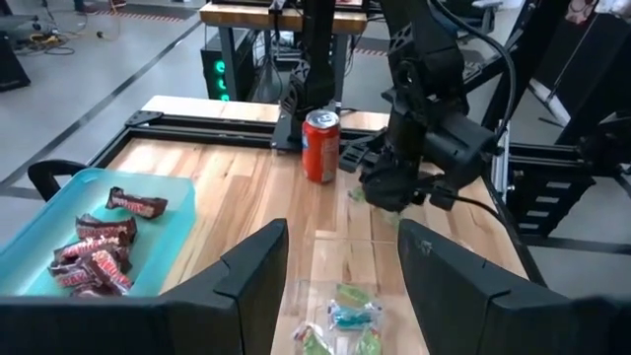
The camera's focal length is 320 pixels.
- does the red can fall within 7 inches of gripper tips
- no
